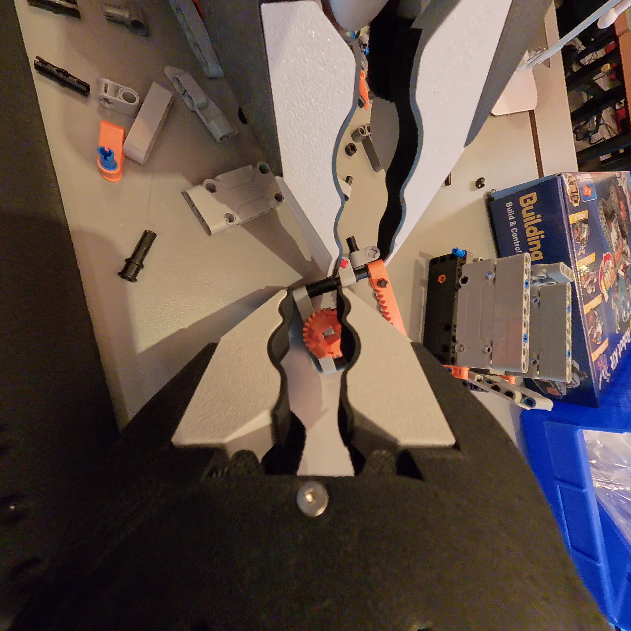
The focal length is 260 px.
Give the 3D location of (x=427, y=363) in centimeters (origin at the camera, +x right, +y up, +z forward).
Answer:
(3.6, -1.6, 8.5)

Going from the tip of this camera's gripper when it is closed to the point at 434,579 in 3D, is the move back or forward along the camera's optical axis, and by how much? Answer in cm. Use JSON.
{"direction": "back", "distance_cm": 11.2}

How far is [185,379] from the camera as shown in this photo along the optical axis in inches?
3.09

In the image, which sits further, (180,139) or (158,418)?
(180,139)

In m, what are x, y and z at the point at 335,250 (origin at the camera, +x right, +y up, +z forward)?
(0.009, 0.030, 0.123)

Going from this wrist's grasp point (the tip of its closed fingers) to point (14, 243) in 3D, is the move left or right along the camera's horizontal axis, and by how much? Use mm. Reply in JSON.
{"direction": "left", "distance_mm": 100}

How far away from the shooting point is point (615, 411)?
242mm

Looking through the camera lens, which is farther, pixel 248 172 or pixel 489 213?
pixel 489 213

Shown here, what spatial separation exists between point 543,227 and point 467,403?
0.268 metres

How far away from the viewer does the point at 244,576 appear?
0.133ft

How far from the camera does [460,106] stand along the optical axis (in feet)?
0.292

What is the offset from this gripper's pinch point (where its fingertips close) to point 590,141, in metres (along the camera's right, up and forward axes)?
(2.663, 1.674, 2.412)

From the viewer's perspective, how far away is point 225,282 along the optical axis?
5.43 inches

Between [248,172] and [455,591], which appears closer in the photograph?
[455,591]

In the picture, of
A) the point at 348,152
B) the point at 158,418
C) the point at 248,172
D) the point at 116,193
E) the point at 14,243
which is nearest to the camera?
the point at 158,418

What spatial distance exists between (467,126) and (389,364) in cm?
8.9

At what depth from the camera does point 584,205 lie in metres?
0.259

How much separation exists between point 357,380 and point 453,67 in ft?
0.326

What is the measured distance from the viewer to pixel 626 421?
0.740 feet

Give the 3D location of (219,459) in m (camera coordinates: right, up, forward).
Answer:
(-0.022, -0.033, 0.061)

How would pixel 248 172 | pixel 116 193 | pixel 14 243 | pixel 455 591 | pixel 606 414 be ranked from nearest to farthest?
pixel 455 591, pixel 14 243, pixel 116 193, pixel 248 172, pixel 606 414

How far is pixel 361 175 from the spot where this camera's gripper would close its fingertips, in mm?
102

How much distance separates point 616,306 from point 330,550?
423mm

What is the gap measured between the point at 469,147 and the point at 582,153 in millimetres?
1222

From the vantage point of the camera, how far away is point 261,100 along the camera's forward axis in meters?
0.078

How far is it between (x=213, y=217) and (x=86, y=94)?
6.7 centimetres

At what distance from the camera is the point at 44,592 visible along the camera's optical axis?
0.136 feet
